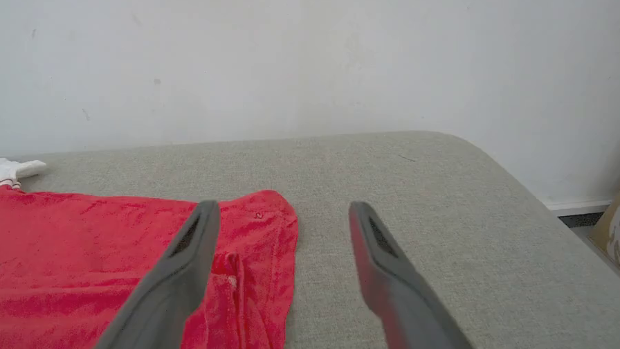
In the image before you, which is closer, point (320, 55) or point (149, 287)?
point (149, 287)

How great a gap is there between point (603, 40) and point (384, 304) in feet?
2.362

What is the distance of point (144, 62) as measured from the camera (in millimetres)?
482

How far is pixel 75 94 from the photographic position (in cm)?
49.1

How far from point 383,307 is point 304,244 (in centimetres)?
20.6

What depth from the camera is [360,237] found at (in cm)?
9.4

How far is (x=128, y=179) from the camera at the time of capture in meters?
0.352

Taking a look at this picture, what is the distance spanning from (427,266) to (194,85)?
0.417 meters

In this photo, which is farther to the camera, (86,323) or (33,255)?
(33,255)

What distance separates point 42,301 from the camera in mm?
219

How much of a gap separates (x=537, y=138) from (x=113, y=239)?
72.2cm

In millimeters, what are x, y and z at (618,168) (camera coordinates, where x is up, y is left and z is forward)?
(13, -649, 748)

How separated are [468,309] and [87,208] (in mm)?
330

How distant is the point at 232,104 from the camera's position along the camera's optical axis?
0.541m

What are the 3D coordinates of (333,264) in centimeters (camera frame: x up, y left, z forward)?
(-7.0, -1.7, 26.8)

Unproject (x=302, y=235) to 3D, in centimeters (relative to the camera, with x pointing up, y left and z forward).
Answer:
(-5.2, 0.7, 29.1)

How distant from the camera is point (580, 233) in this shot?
0.799 m

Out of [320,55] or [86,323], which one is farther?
[320,55]

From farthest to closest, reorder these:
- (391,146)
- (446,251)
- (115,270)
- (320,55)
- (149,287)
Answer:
1. (320,55)
2. (391,146)
3. (446,251)
4. (115,270)
5. (149,287)

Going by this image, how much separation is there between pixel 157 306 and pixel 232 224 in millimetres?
222

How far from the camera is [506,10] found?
0.521m

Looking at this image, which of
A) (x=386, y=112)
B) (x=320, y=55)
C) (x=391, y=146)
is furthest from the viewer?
(x=386, y=112)

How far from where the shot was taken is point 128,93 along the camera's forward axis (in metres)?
0.504
